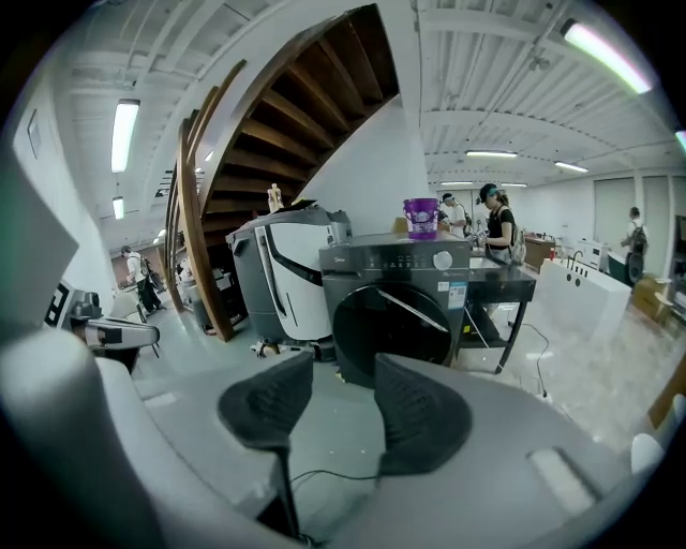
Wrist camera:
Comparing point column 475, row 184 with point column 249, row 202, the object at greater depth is point column 475, row 184.
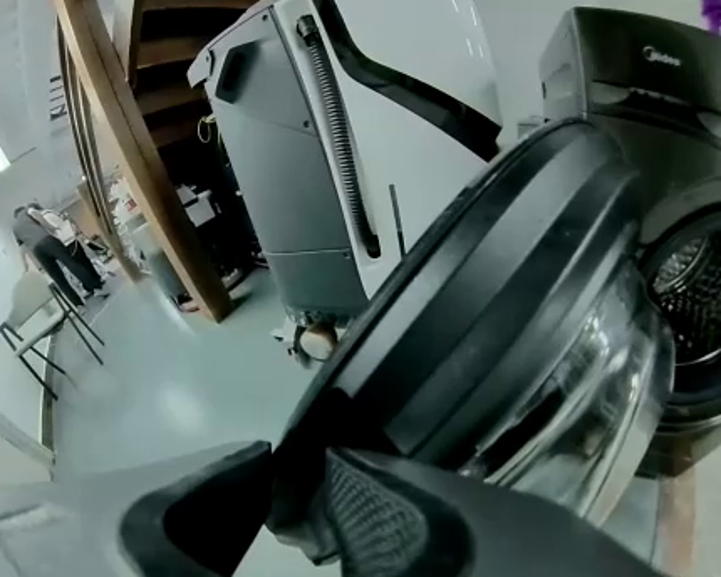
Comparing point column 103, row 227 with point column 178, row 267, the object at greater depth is point column 103, row 227.
